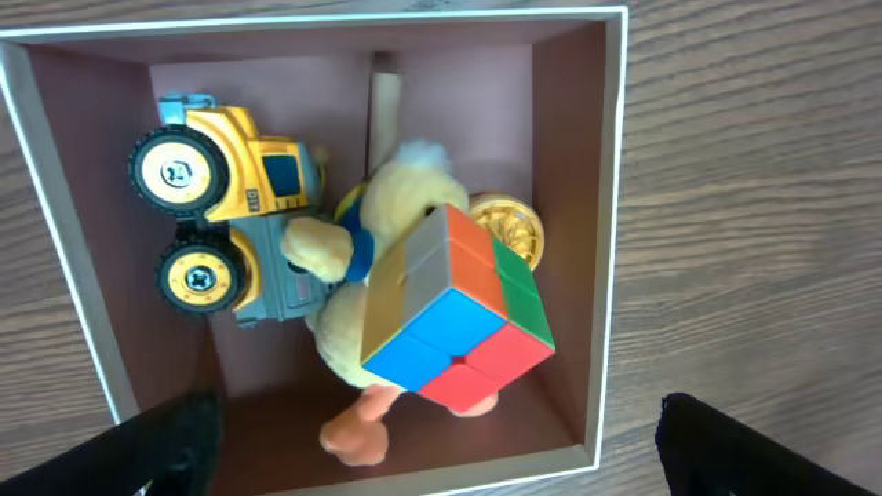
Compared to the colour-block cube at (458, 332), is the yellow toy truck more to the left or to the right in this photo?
left
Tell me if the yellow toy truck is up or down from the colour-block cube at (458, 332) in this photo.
up
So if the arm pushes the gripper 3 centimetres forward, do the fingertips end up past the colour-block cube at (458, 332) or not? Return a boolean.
false
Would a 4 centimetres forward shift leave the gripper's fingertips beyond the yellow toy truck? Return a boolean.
false
